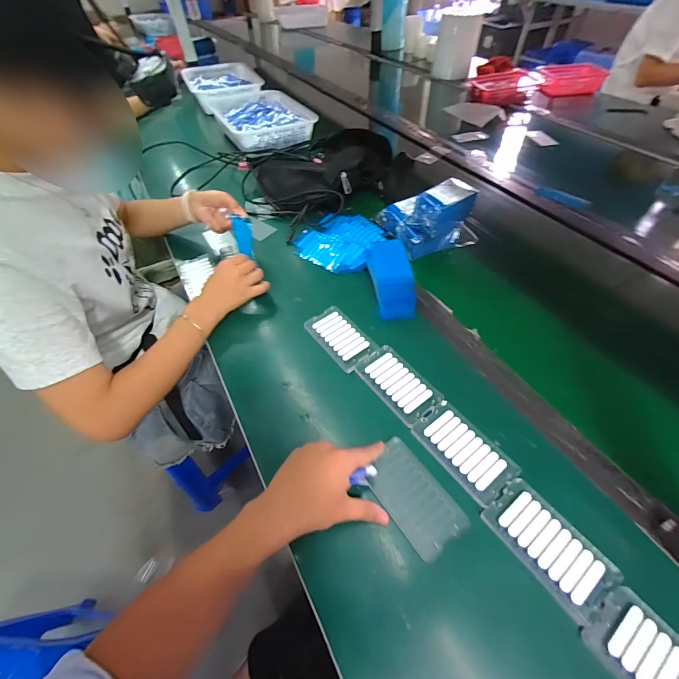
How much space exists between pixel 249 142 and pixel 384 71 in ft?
4.399

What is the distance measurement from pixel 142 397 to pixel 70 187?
1.309 feet

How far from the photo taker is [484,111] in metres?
1.111

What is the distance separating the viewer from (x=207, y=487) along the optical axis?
1023mm

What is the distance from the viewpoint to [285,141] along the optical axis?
97.6 cm

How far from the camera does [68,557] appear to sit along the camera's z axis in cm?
117.5

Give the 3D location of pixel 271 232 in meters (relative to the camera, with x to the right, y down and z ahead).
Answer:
(-0.159, -0.249, 0.759)

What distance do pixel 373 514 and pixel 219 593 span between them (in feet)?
0.556

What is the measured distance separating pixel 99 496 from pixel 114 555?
37.7 cm

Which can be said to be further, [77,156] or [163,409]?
[163,409]

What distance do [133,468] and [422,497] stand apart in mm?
1188

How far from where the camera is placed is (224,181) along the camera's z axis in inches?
35.45

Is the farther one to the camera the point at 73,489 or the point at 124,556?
the point at 124,556

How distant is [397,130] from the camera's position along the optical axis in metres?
1.158

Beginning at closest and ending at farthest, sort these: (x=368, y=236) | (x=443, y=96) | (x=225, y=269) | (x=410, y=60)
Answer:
(x=225, y=269)
(x=368, y=236)
(x=443, y=96)
(x=410, y=60)

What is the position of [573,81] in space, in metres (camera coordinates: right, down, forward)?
(0.874, -0.964, 1.217)

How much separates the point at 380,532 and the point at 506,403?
0.809 feet

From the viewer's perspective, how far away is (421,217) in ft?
1.985

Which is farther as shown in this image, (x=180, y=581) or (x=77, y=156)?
(x=77, y=156)

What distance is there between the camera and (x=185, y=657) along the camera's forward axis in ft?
0.991

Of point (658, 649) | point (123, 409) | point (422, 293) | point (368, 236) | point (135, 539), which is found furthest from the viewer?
point (135, 539)

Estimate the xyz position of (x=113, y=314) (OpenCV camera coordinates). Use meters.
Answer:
(-0.368, -0.041, 0.530)

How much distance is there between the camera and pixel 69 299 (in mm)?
435
